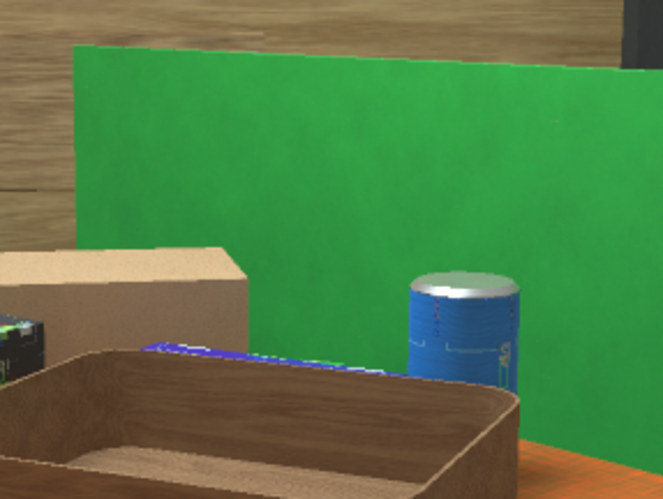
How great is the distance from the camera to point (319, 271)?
157.2 centimetres

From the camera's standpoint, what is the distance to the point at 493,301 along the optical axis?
933 millimetres

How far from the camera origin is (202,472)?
967mm

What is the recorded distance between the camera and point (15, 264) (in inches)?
46.00

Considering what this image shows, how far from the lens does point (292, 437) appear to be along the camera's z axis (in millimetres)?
978
